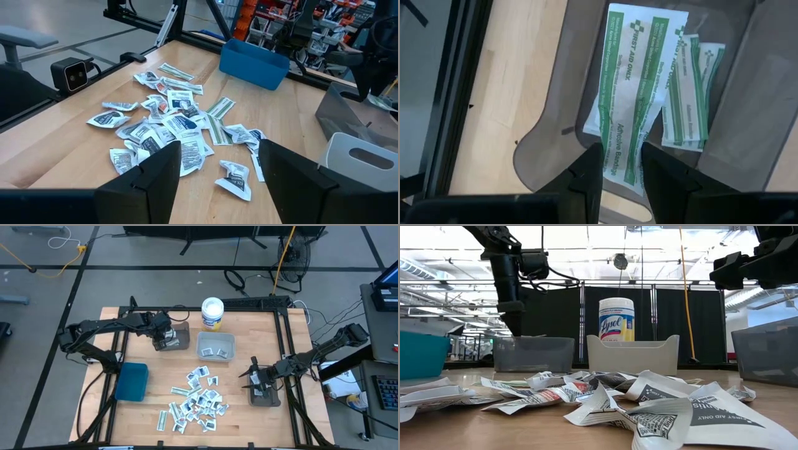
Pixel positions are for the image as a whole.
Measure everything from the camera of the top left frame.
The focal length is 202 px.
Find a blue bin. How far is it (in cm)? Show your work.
Location: (255, 62)
Opposite edges: (221, 52), (285, 75)
Span in pixels = √((285 − 221)² + (75 − 52)²) = 68 px
Real span ≈ 17.8 cm
Distance = focal length × real span / span in pixels = 202 × 17.8 / 68 = 52.9 cm
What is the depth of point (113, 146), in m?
0.283
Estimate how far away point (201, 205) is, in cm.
24.3
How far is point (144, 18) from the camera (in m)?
0.719
